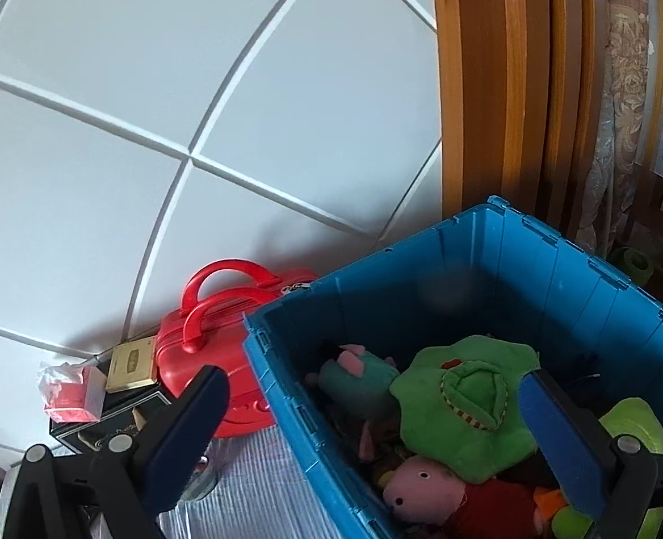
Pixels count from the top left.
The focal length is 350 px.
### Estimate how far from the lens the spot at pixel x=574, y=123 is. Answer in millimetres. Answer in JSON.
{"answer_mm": 608}

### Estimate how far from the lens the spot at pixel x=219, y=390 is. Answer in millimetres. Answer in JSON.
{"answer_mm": 109}

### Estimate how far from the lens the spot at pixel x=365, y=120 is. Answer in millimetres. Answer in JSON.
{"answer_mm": 584}

